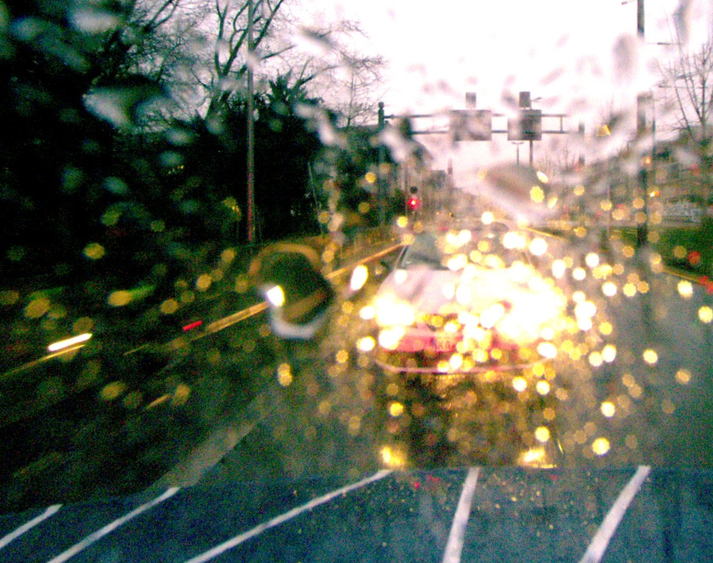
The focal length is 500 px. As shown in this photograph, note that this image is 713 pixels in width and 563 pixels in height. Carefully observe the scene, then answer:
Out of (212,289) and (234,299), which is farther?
(234,299)

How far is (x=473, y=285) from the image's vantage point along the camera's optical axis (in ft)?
16.9

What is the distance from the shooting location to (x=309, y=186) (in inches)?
836

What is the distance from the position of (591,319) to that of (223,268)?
650cm

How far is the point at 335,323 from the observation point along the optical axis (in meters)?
8.32

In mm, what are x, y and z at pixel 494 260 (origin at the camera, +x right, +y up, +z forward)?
(1832, 254, 6412)

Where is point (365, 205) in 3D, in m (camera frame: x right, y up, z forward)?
(0.76, 4.79, 32.24)

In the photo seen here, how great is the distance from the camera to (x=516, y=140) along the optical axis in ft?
85.1

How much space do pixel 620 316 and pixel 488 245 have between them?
2968 mm

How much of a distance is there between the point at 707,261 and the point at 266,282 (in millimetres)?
10667

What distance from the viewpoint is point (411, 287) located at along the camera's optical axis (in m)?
5.21

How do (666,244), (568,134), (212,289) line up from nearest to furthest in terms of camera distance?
(212,289) → (666,244) → (568,134)

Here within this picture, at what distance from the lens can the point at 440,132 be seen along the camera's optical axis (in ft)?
87.0

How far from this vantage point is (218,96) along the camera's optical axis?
2869cm

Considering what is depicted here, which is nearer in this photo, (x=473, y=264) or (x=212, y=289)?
(x=473, y=264)

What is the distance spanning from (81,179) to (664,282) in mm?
10753

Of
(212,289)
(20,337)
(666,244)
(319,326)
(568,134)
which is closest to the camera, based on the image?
(20,337)

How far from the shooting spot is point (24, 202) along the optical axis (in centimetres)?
774

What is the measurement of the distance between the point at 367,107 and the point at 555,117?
10977 millimetres

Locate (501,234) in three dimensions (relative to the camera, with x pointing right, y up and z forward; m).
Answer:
(1.99, 0.62, 6.58)

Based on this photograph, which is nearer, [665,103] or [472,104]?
[665,103]

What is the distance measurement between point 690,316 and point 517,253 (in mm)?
3353

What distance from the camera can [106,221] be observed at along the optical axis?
28.7ft
